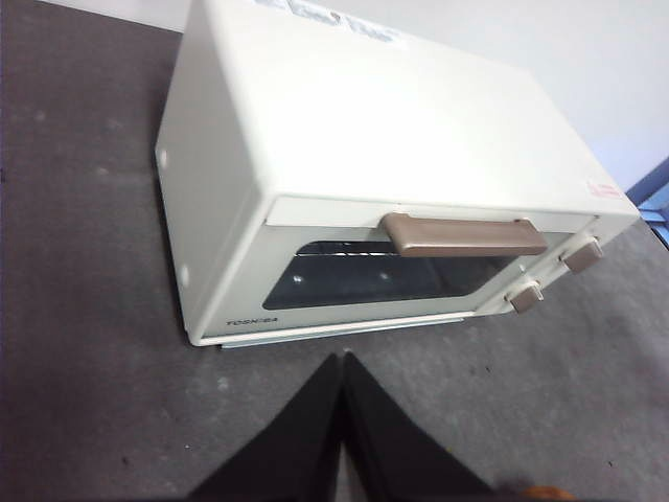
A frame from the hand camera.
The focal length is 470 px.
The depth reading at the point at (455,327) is 537 mm.
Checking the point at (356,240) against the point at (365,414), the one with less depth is the point at (365,414).
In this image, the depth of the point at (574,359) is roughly 598 mm.
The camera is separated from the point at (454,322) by 540 mm.
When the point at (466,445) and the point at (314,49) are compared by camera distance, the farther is the point at (466,445).
